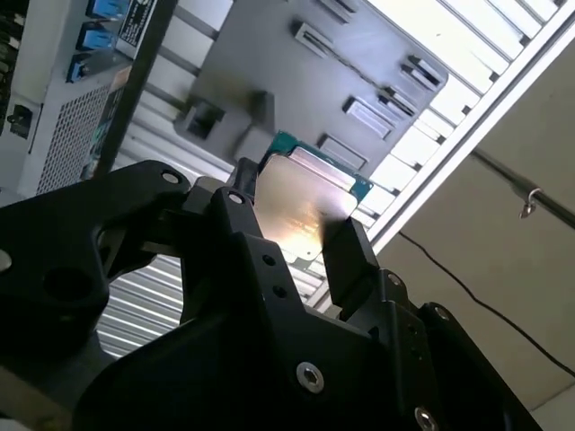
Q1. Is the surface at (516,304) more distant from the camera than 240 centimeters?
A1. No.

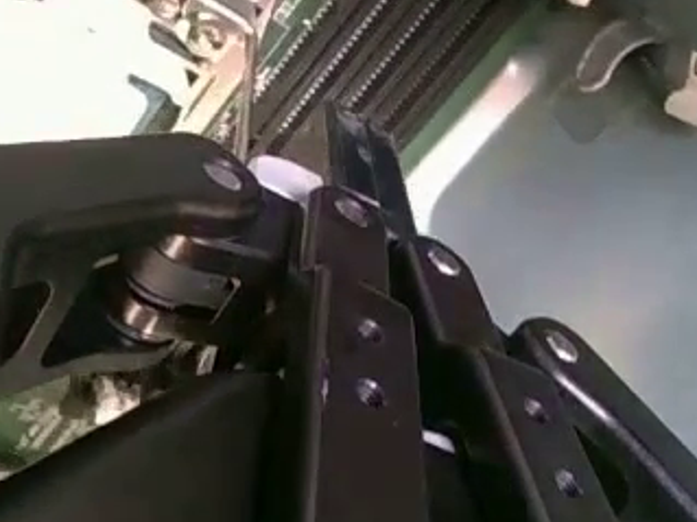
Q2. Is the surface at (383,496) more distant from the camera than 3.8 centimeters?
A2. Yes.

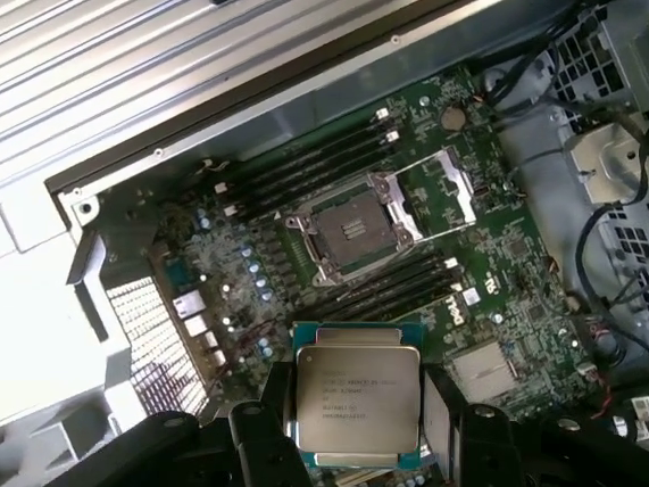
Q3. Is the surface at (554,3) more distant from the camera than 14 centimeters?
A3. Yes.

